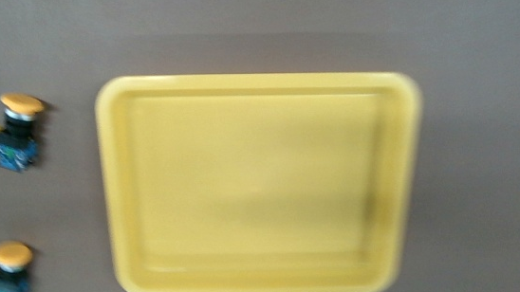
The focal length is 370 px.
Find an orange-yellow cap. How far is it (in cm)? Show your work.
Location: (19, 102)
Edges: (0, 97), (41, 110)
Size in pixels = √((41 − 0)² + (110 − 97)²) = 43 px
True size ≈ 4.2 cm
Distance = focal length × true size ÷ size in pixels = 370 × 4.2 ÷ 43 = 36.1 cm
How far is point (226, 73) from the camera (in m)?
0.394
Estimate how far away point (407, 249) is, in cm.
46.0
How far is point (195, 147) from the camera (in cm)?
41.9
